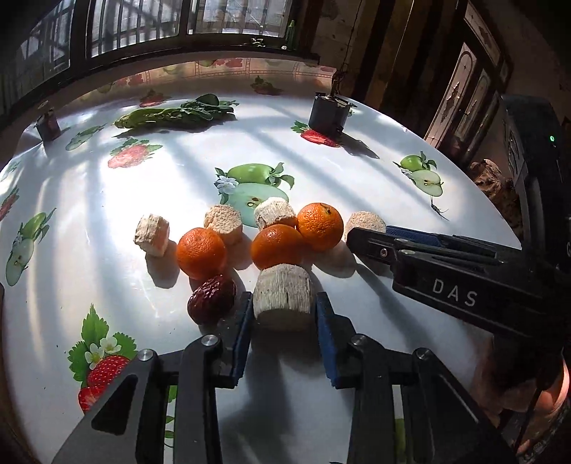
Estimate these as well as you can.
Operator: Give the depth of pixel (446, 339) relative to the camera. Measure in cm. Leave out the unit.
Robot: 13
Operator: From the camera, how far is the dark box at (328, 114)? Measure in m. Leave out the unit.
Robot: 0.29
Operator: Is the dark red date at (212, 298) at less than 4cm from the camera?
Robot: no
